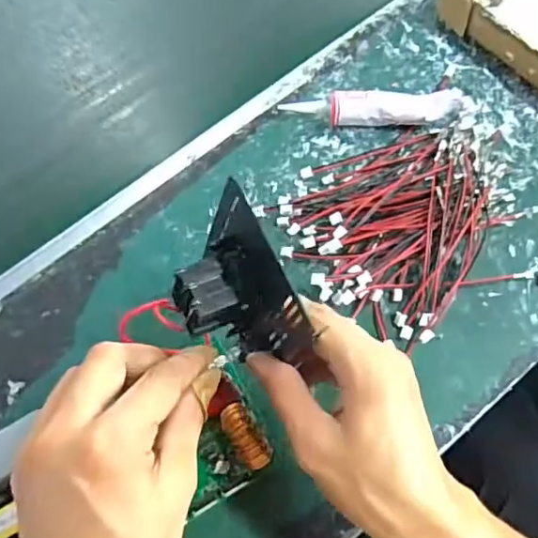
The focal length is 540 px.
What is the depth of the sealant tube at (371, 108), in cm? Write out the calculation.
Edge pixels: (277, 110), (465, 107)
Real span: about 14.2 cm
Span in pixels = sqrt((465 - 277)^2 + (110 - 107)^2) = 188 px
Distance from the camera = focal length * real span / span in pixels = 540 * 14.2 / 188 = 40.8 cm
